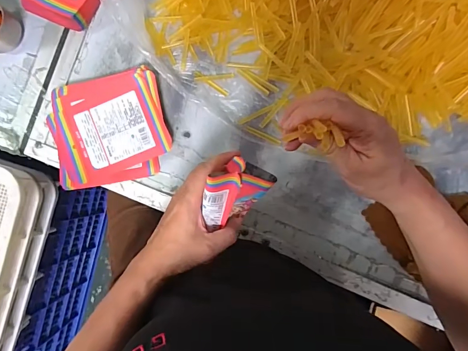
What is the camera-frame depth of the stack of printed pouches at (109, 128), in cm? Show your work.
Edge pixels: (54, 141), (164, 115)
Real size across the view ≈ 16.1 cm
Size in the image = √((164 − 54)² + (141 − 115)²) = 113 px
Focal length ≈ 360 px
Depth = focal length × real size / size in the image = 360 × 16.1 / 113 = 51.3 cm
